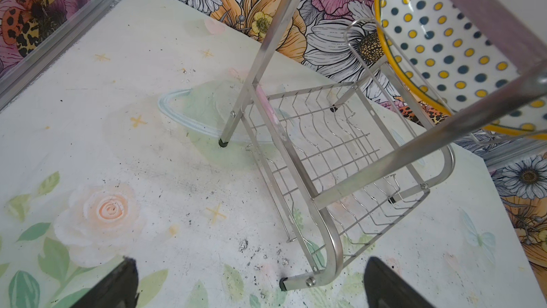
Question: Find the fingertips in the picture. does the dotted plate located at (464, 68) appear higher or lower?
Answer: higher

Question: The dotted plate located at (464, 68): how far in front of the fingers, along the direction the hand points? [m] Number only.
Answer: 0.121

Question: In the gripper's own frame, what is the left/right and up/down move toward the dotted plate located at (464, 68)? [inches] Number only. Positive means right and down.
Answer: (6.6, -2.2)

